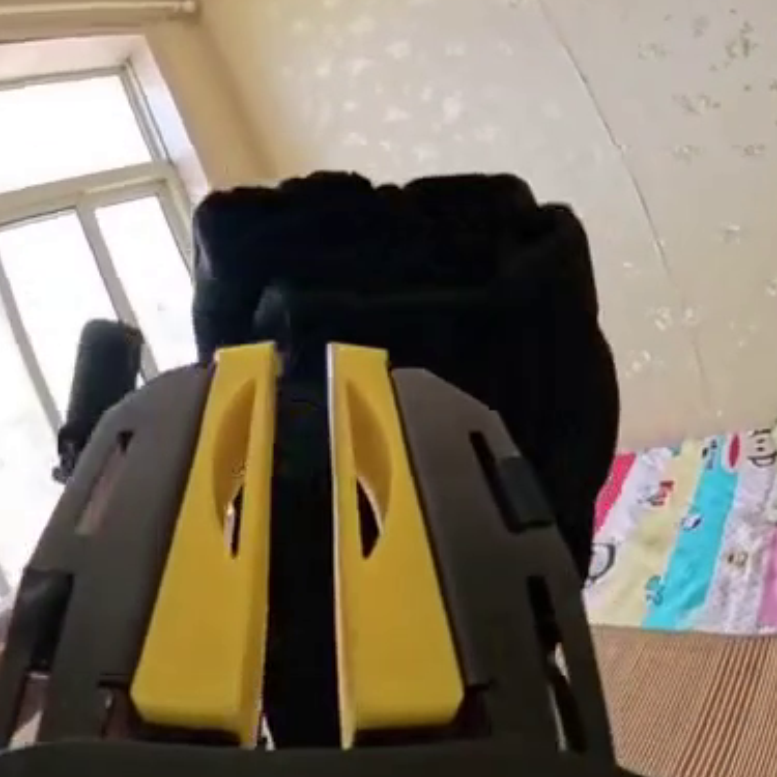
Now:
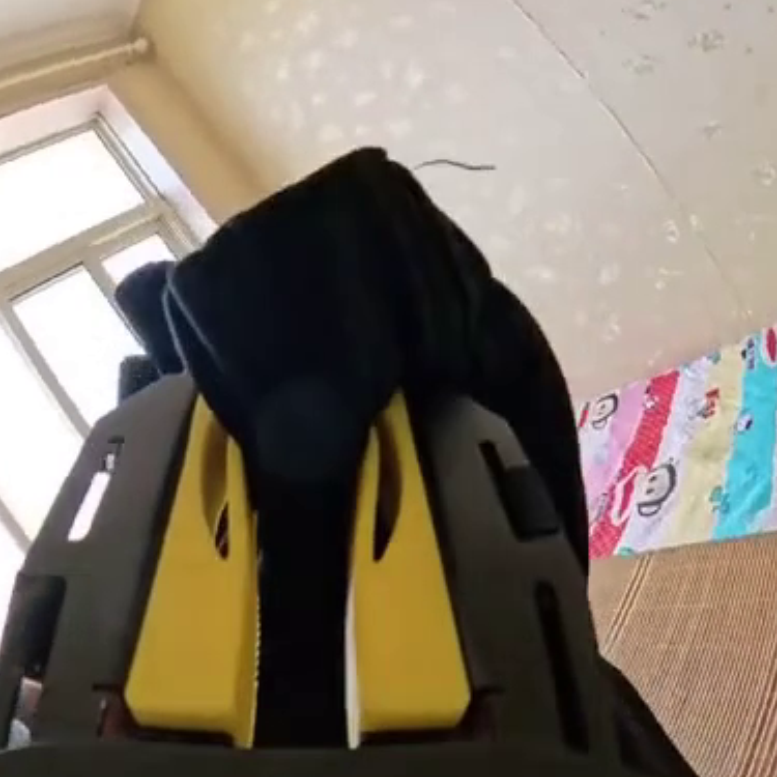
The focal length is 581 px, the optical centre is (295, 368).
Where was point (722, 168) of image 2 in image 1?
[729, 273]
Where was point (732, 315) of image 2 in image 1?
[702, 414]
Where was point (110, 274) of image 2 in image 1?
[100, 223]
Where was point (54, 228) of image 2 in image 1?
[56, 166]
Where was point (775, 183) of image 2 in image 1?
out of view
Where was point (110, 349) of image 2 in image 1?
[80, 302]
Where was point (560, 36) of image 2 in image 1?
[607, 105]
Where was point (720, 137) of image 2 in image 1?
[735, 243]
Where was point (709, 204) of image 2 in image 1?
[708, 304]
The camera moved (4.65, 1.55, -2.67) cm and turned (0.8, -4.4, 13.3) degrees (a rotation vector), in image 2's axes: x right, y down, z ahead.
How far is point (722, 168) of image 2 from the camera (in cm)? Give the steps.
Match in image 1: (729, 273)
Lens distortion: too large to triangulate
Estimated depth ≈ 120.9 cm
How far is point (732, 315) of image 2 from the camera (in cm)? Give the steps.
Match in image 1: (702, 414)
Lens distortion: too large to triangulate
Estimated depth ≈ 135.6 cm
